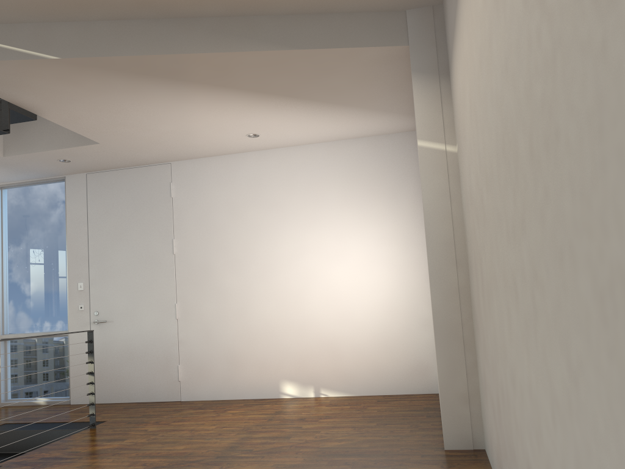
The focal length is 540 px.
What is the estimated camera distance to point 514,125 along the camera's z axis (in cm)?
118

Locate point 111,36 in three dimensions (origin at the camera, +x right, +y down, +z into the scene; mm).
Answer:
(-1092, -1149, 2938)

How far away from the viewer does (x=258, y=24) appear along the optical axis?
9.83 ft

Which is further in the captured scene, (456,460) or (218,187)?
(218,187)

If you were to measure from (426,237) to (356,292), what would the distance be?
176 cm

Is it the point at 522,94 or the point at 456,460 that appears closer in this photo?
the point at 522,94

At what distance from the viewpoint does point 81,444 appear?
11.4ft

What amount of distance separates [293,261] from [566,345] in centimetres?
390

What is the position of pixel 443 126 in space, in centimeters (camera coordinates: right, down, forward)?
(71, -66, 295)

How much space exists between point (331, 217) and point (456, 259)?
1950 mm

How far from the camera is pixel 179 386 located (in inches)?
192

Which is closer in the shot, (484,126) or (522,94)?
(522,94)

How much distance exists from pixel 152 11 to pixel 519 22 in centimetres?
239

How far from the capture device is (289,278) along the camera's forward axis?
4.75m

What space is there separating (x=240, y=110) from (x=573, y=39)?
11.0ft

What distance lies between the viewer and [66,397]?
205 inches

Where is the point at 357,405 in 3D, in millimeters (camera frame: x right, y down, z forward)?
(342, 1196, 4121)

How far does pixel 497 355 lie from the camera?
189cm

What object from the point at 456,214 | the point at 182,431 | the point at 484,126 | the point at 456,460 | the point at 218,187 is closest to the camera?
the point at 484,126

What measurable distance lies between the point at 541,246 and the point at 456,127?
191 centimetres

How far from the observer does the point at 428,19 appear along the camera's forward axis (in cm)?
301

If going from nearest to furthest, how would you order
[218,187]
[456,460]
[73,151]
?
1. [456,460]
2. [73,151]
3. [218,187]

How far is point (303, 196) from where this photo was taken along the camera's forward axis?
4778 millimetres
